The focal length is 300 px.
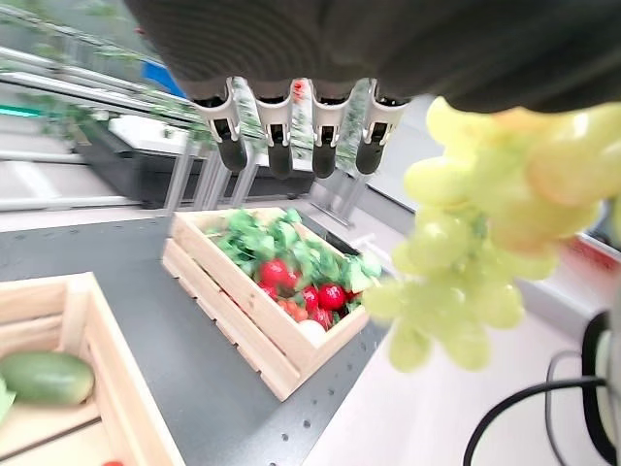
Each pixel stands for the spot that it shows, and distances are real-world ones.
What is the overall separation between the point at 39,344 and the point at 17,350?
20 millimetres

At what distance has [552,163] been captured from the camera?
9.8cm

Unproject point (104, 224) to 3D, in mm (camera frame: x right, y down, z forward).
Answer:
(-456, -55, 654)

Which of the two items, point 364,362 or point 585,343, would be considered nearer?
point 585,343

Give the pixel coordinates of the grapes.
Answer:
(485, 243)

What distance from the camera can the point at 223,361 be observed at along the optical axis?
1.676 ft

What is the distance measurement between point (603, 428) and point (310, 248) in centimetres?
50.5

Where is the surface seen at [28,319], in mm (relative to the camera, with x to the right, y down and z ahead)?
(-347, 84, 365)

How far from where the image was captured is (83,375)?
360 mm

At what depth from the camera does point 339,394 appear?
0.56m

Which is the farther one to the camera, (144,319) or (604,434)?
(144,319)

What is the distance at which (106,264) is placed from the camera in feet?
1.87

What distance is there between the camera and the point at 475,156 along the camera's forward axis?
131 millimetres

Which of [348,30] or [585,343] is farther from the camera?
[585,343]

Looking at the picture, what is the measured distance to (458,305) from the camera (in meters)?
0.13

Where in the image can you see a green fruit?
(43, 378)

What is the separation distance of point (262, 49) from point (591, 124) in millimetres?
94

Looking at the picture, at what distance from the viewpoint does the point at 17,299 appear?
1.142ft

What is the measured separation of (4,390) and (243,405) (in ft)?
0.92
